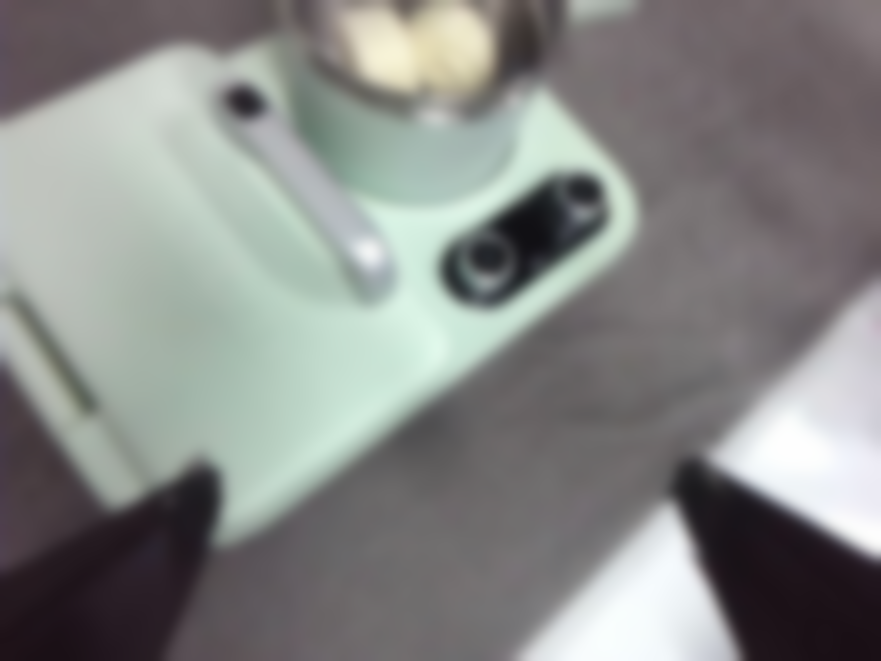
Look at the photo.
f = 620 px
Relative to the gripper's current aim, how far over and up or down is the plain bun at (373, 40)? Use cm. Adjust 4.4 cm to the left and 10.0 cm up.
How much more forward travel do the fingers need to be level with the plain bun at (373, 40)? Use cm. About 27.9 cm.
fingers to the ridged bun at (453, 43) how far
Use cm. Close to 31.2 cm.
